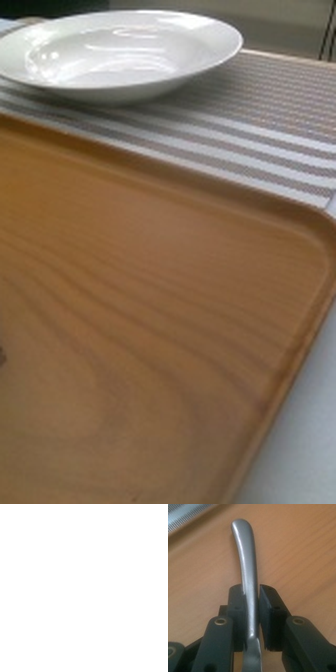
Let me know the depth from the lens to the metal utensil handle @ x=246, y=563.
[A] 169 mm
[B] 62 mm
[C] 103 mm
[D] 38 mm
C
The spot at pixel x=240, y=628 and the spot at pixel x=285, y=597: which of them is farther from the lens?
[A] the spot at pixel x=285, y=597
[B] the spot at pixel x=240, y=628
A
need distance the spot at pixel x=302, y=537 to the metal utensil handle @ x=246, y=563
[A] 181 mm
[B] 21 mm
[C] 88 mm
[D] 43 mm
C
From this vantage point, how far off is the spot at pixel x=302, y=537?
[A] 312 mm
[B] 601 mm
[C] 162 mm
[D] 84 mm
C
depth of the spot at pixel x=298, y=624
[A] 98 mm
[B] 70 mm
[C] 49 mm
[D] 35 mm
B
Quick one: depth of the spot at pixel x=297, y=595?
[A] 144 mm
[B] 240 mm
A
